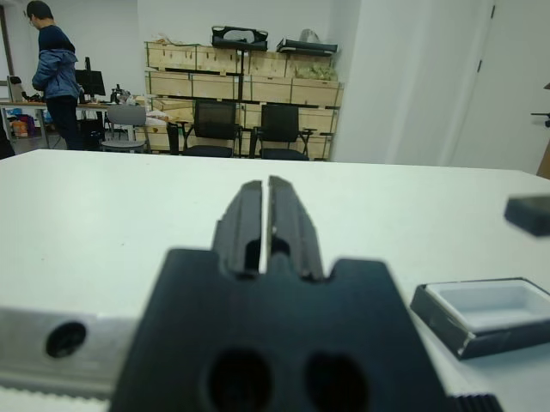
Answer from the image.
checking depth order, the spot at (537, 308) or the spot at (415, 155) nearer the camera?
The spot at (537, 308).
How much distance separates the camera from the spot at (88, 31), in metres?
3.42 metres.
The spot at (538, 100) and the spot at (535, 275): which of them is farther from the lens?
The spot at (538, 100).
